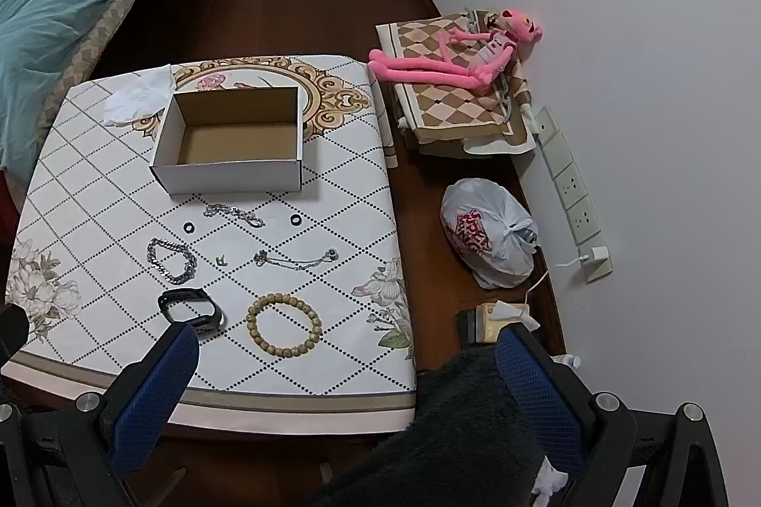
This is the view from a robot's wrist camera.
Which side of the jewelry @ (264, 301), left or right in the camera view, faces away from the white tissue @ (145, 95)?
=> right
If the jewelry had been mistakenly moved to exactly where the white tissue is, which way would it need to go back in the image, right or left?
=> right
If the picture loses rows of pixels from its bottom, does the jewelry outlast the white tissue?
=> no
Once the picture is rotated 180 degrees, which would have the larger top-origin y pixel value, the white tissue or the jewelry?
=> the white tissue
